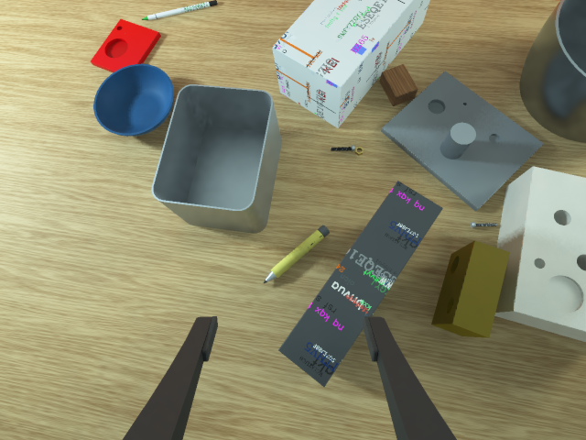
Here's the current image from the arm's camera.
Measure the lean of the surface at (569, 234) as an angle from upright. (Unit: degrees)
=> ~90°
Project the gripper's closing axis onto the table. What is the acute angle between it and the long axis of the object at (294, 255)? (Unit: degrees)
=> ~41°
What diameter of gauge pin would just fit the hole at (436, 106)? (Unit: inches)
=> ~1 inch
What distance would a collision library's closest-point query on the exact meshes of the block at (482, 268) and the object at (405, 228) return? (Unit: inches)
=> ~2 inches
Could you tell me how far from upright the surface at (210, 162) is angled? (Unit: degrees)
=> ~90°
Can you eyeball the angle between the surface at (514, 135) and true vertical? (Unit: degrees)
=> ~90°
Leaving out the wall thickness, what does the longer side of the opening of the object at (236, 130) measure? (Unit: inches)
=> ~6 inches
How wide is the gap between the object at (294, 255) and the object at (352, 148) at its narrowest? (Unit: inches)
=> ~4 inches
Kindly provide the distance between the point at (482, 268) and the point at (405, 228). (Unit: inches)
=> ~4 inches
